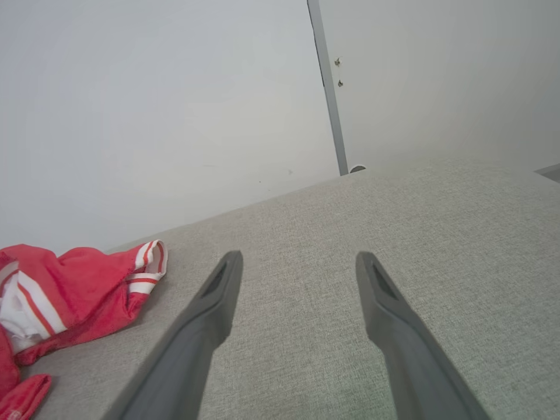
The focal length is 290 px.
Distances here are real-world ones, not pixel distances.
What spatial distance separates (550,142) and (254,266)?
863 millimetres

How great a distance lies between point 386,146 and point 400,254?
1.628 feet

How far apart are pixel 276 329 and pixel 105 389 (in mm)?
121

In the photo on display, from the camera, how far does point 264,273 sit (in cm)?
24.7

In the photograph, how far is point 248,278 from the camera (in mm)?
245

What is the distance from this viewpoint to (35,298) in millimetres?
216

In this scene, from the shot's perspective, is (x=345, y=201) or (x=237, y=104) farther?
(x=237, y=104)

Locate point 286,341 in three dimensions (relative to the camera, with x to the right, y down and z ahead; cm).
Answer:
(0.4, 8.6, 18.2)

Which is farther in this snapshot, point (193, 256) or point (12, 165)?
point (12, 165)

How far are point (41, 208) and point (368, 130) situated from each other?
2.246ft

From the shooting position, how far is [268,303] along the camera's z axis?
0.214 metres

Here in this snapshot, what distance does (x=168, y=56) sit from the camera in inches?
19.85

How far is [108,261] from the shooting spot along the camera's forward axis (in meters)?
0.245

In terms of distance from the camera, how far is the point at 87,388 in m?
0.191

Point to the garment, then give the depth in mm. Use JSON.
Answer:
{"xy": [74, 286], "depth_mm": 226}

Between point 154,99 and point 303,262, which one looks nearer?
point 303,262

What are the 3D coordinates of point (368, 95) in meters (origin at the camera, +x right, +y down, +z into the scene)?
(0.186, -0.241, 0.611)

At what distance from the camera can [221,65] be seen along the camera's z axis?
52.0 cm
